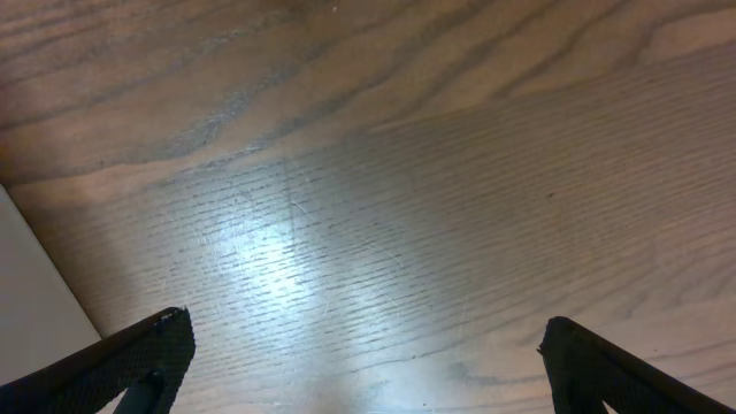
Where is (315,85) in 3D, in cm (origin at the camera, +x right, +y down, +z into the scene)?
(-2.4, -5.9, 18.5)

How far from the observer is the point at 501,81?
192 millimetres

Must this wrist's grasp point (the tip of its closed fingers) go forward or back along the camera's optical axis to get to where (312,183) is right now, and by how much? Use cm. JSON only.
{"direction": "forward", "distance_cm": 11.1}

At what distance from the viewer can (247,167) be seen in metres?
0.199

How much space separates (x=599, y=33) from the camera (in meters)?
0.186

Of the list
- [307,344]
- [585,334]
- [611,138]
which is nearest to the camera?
[585,334]

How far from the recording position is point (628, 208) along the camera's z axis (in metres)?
0.229

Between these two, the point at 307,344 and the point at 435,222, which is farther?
the point at 307,344

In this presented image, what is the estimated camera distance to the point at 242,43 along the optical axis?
0.571 feet

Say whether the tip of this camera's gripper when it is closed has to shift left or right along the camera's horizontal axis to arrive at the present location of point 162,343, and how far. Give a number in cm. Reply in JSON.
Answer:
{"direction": "left", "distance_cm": 4.6}

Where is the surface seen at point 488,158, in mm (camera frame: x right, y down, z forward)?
(69, -26, 208)

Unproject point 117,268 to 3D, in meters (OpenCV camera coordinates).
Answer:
(-0.144, 0.037, 0.216)

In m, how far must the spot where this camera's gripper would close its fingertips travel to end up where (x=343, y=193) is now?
0.123

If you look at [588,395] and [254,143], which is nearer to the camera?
[588,395]

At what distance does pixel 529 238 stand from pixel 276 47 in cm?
18.2

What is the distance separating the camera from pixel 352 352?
0.845 ft

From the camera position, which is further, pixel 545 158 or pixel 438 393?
pixel 438 393

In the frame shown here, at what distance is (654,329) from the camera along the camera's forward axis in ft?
0.902

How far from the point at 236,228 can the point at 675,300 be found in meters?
0.306

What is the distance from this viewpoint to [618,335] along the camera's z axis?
0.274m

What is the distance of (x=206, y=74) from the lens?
178 millimetres

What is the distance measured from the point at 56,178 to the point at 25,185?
0.017m

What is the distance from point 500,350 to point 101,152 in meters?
0.280

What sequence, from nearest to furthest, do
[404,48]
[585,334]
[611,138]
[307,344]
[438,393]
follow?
[585,334] → [404,48] → [611,138] → [307,344] → [438,393]

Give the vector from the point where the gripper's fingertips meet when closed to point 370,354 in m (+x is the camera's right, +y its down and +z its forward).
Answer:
(0.005, 0.069, 0.165)

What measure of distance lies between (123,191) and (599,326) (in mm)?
322

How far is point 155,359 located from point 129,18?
0.157 m
